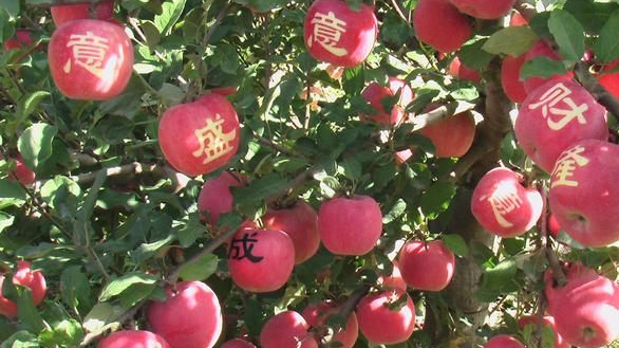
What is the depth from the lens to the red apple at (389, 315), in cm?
143.8
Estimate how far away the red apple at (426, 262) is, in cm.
149.8
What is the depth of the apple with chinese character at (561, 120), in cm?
79.6
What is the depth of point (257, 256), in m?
1.175
